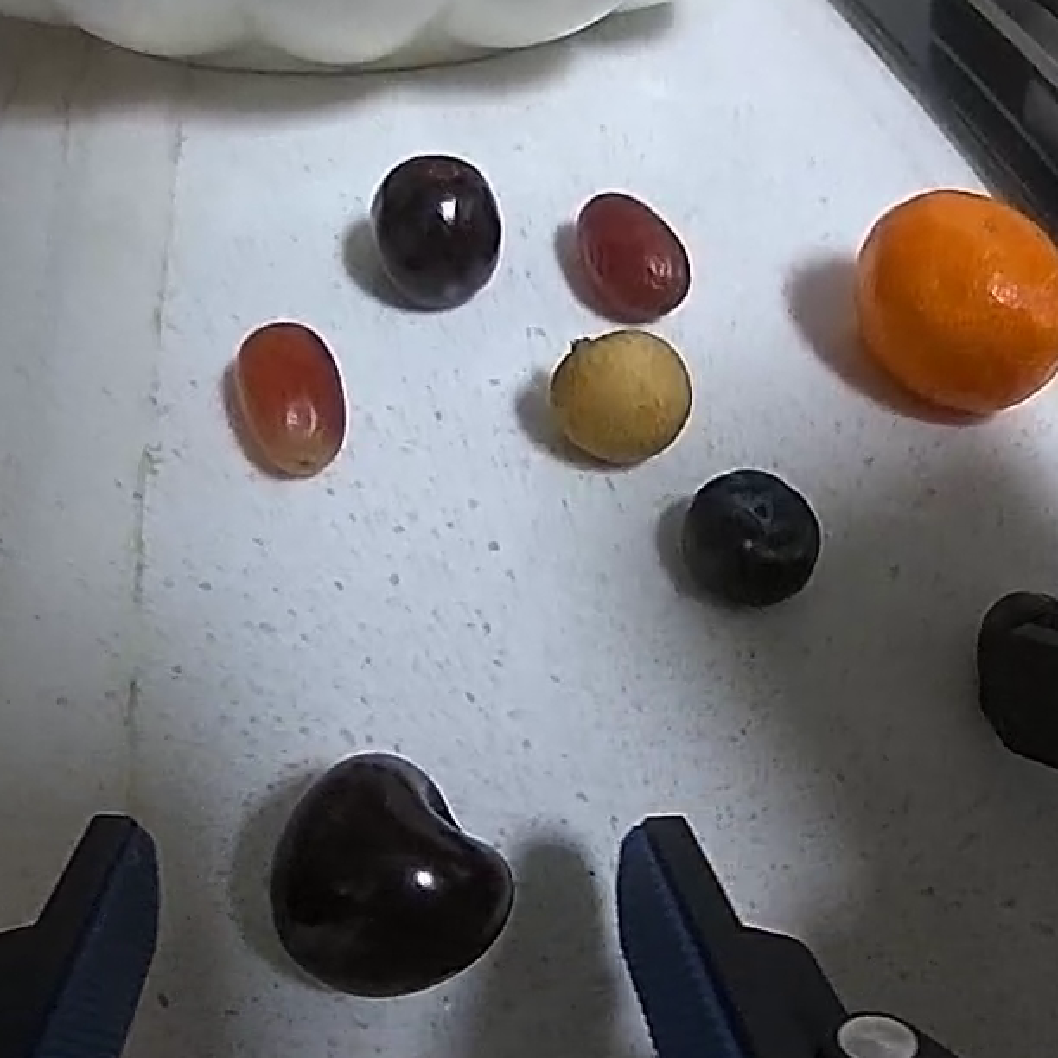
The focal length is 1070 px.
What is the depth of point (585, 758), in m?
0.147
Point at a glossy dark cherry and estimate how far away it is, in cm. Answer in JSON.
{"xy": [393, 901], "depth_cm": 11.5}
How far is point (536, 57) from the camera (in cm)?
25.9
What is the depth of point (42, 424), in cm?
18.5
